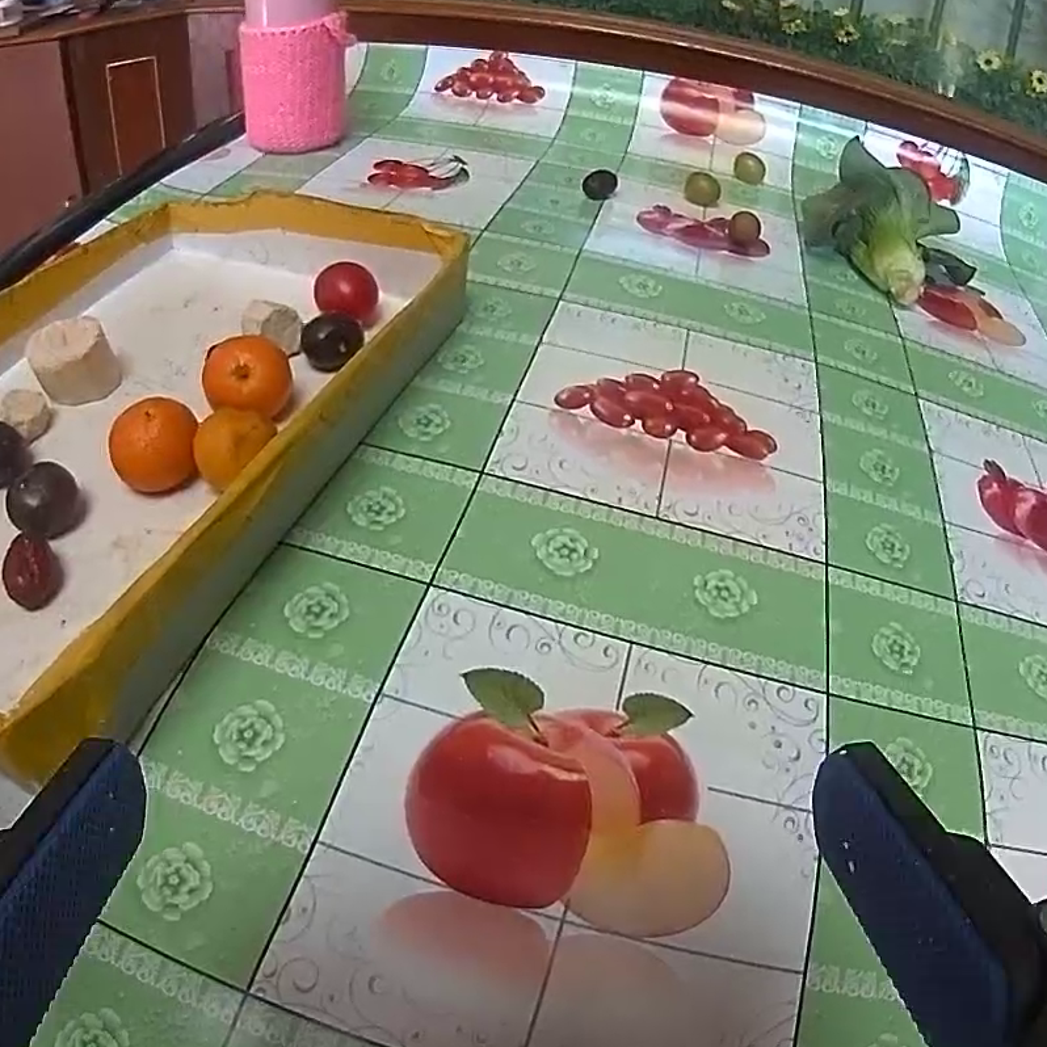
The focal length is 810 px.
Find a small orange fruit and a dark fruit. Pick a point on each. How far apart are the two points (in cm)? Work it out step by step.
Small orange fruit: at (232, 433), depth ~ 26.8 cm
Dark fruit: at (328, 337), depth ~ 33.1 cm
Offset across the image ~ 5.1 cm
Depth offset = 33.1 - 26.8 = 6.3 cm
Distance = sqrt(offset across the image**2 + depth offset**2) = sqrt(5.1**2 + 6.3**2) = 8.1 cm
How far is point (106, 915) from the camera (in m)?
0.174
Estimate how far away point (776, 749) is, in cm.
22.2
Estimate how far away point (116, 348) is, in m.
0.350
